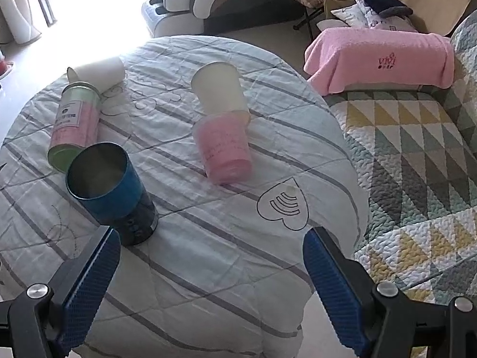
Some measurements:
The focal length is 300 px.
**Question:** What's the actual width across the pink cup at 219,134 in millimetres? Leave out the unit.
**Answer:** 56

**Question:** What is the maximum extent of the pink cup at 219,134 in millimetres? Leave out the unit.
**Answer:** 82

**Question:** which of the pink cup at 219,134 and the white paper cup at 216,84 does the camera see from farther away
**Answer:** white paper cup

